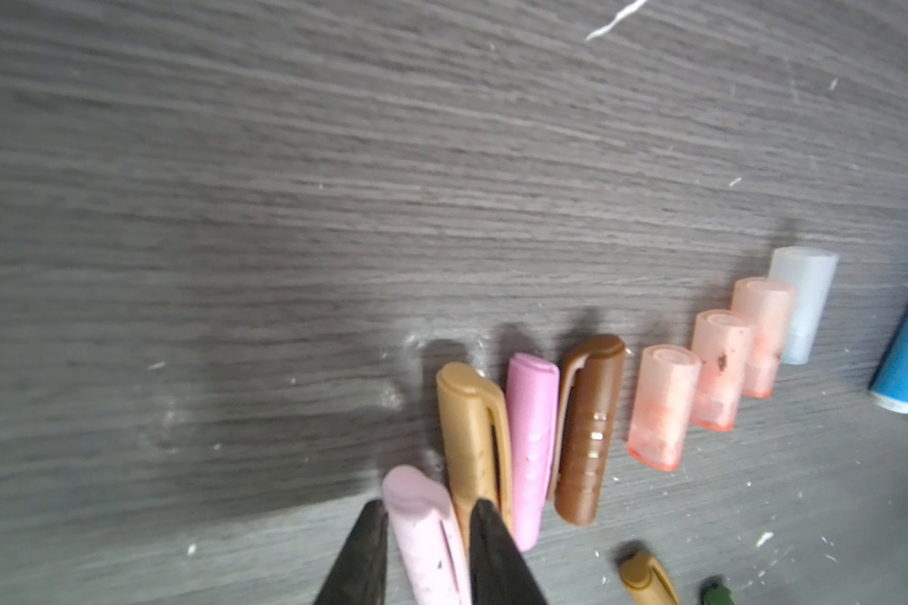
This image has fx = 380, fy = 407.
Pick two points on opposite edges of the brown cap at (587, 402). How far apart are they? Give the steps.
True size ≈ 5.8 cm
Edge pixels: (570, 523), (597, 335)
Size in the image = √((597 − 570)² + (523 − 335)²) = 190 px
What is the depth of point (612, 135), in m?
0.097
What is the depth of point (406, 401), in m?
0.100
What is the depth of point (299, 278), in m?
0.082
